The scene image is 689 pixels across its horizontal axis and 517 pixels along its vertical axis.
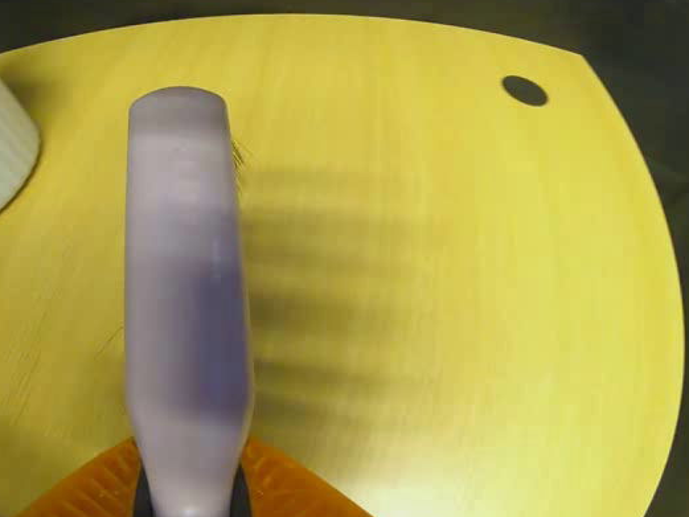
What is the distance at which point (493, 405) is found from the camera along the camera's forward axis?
0.642ft

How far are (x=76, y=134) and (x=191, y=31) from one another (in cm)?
17.0

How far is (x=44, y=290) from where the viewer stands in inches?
8.05

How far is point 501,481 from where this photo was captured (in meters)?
0.18

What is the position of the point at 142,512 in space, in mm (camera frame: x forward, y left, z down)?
(79, 44, 73)

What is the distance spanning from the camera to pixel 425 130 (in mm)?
269

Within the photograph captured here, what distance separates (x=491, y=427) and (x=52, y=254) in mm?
278

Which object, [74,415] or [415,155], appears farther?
[415,155]

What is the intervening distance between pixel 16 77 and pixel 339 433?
1.587ft

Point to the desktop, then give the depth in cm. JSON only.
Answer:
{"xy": [456, 320], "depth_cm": 21.4}

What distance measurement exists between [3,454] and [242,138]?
0.882 feet

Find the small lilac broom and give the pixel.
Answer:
(185, 320)

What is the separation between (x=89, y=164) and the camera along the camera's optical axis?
0.824 feet

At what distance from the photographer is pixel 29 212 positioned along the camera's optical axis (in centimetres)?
23.1

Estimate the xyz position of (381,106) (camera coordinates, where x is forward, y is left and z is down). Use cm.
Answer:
(27.6, -3.3, -11.5)

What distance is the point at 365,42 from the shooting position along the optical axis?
1.036 ft

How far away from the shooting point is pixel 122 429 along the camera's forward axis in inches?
6.80

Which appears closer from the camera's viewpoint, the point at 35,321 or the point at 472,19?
the point at 35,321

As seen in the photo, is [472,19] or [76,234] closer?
[76,234]
